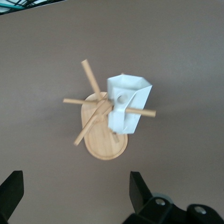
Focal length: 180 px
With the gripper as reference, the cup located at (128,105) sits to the right.
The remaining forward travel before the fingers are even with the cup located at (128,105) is 16.0 cm.
